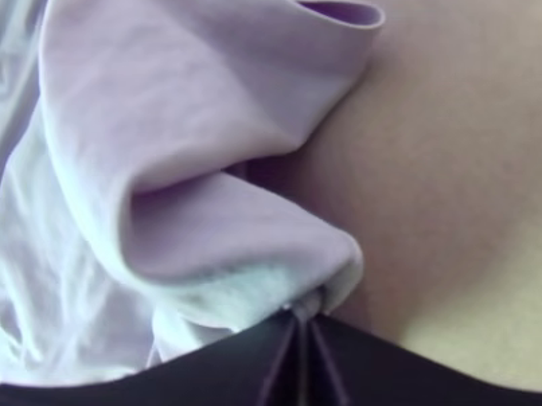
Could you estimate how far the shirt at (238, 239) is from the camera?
5 in.
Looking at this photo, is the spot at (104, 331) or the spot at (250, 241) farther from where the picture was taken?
The spot at (104, 331).
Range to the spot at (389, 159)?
6 in.
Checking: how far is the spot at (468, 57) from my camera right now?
5 in.
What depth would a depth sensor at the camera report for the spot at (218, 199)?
5 in.
